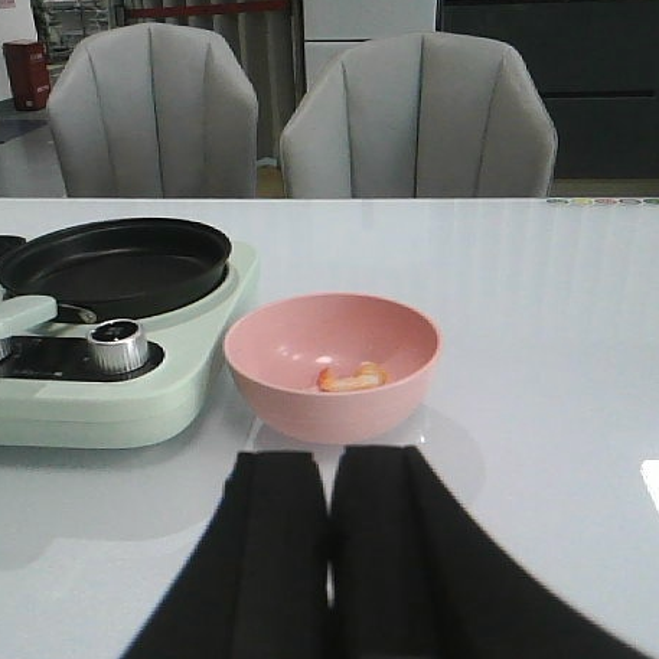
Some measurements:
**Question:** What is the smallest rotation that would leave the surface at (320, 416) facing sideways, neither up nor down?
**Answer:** 19 deg

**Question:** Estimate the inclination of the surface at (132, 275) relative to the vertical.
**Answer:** 89 deg

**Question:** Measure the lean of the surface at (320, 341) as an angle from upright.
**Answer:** 30 deg

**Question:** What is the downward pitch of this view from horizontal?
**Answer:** 27 deg

